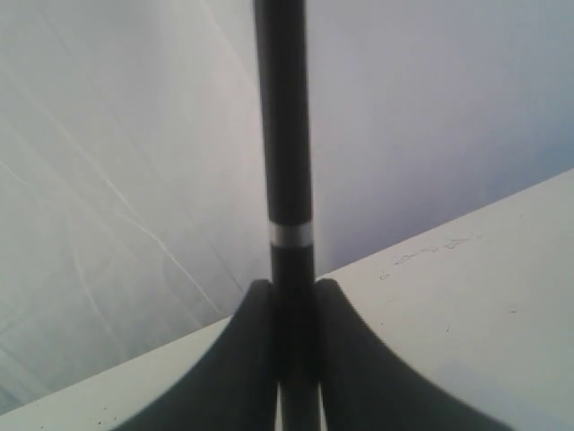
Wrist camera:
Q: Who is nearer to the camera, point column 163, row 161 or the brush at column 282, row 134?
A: Looks like the brush at column 282, row 134.
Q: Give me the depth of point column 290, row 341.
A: 10.0 centimetres, roughly.
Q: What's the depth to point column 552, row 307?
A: I'd say 31.9 centimetres.
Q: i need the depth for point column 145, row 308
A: Around 59.8 centimetres.
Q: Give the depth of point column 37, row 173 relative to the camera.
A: It's 51.1 centimetres away.
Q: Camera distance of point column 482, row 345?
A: Approximately 32.1 centimetres.
